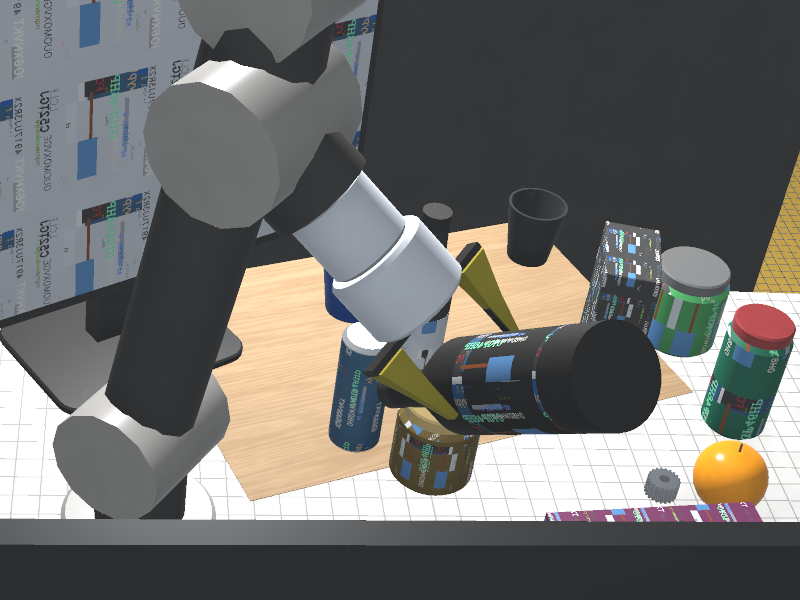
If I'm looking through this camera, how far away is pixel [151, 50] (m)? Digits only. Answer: 1.47
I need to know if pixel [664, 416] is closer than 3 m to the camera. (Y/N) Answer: Y
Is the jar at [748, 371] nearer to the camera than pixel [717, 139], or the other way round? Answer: jar at [748, 371]
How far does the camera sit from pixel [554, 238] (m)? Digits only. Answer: 1.88
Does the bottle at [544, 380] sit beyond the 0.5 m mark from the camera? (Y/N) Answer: Y
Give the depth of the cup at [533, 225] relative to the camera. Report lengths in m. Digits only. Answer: 1.85
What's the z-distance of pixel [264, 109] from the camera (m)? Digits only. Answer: 1.01
